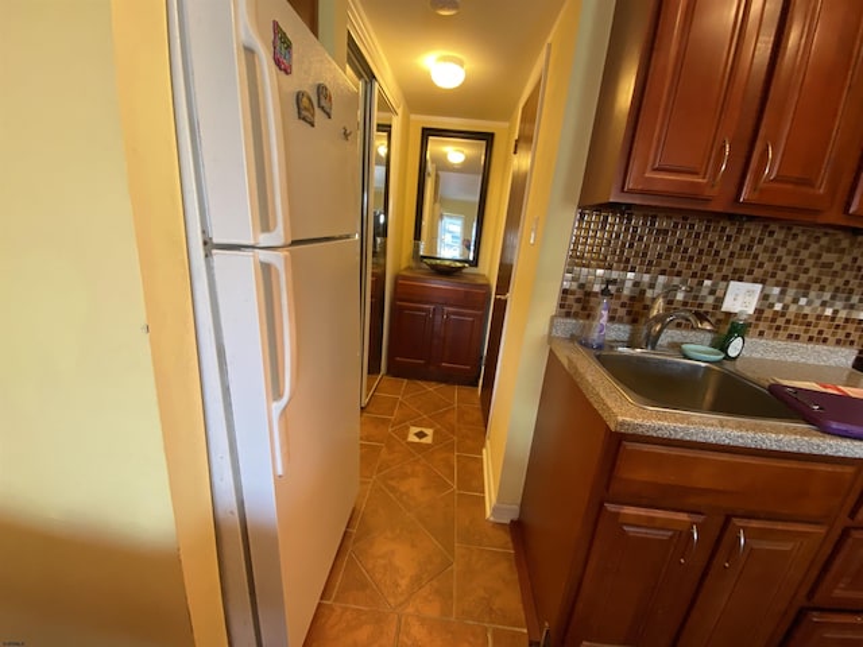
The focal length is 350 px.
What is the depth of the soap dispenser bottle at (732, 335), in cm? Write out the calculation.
Endpoints: (745, 311), (726, 359)
Real span ≈ 19.9 cm
Span in pixels = √((745 - 726)² + (359 - 311)²) = 52 px
Distance = focal length · real span / span in pixels = 350 · 19.9 / 52 = 133.9 cm
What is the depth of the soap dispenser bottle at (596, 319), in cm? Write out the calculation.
Endpoints: (608, 280), (597, 349)
Real span ≈ 26.7 cm
Span in pixels = √((608 - 597)² + (349 - 280)²) = 70 px
Distance = focal length · real span / span in pixels = 350 · 26.7 / 70 = 133.5 cm
